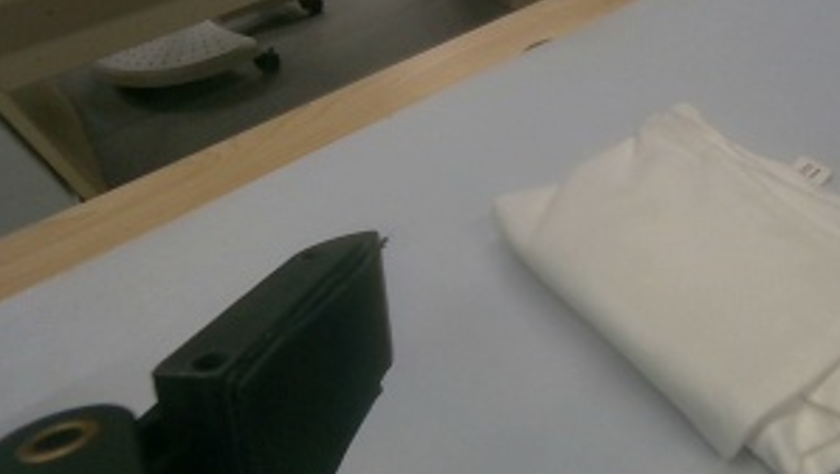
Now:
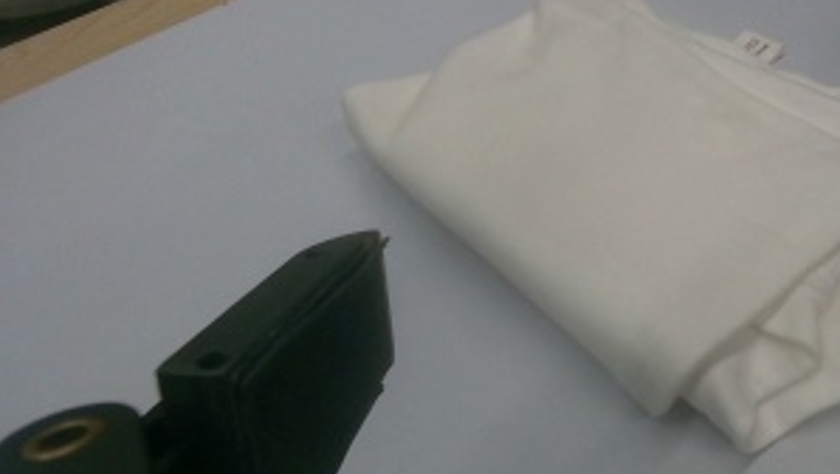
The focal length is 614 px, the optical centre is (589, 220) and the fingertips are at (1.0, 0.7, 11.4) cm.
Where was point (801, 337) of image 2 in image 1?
[837, 407]
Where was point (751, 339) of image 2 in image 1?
[799, 406]
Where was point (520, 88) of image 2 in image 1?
[626, 203]
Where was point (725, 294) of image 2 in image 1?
[780, 371]
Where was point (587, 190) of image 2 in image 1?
[677, 286]
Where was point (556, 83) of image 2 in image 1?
[654, 200]
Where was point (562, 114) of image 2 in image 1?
[658, 225]
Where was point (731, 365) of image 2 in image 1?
[784, 424]
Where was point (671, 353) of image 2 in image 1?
[739, 412]
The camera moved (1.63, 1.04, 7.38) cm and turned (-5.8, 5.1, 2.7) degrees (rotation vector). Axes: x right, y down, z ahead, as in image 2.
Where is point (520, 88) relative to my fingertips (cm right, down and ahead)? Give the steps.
Match in image 1: (626, 203)
Lens distortion: small
With the camera's turn undone = (626, 203) rotated by (5.8, -5.1, -2.7) degrees = (569, 140)
Disparity in y = 140 - 88 = 52 px
Pixels from centre = 140 - 220 = -80 px
Depth = (focal length * move down - pixels from centre * move ahead) / disparity = (614 * 1.04 - (-80) * 7.38) / 52 = (638.56 - (-590.4)) / 52 = 1228.96 / 52 = 23.6 cm
Right of the camera = (x - centre x) * depth / focal length = (520 - 589) * 23.6 / 614 = -2.7 cm
Down from the camera = (y - centre y) * depth / focal length = (88 - 220) * 23.6 / 614 = -5.1 cm
From the fingertips = (right, down, depth) - fingertips = (-2.7, -5.1, 23.6) - (1.0, 0.7, 11.4) = (-3.7, -5.8, 12.2) cm
Is that point where the fingertips would close? no
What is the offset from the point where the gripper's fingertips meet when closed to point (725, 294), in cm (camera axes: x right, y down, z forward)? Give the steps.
Match in image 1: (780, 371)
Lens distortion: small
With the camera's turn undone = (780, 371) rotated by (5.8, -5.1, -2.7) degrees = (724, 296)
Disparity in y = 296 - 294 = 2 px, too small to triangulate
Depth by eye ≈ 17.3 cm
Right of the camera = (x - centre x) * depth / focal length = (725 - 589) * 17.3 / 614 = 3.8 cm
Down from the camera = (y - centre y) * depth / focal length = (294 - 220) * 17.3 / 614 = 2.1 cm
From the fingertips = (right, down, depth) - fingertips = (3.8, 2.1, 17.3) - (1.0, 0.7, 11.4) = (2.8, 1.4, 5.9) cm
Is that point where the fingertips would close? no
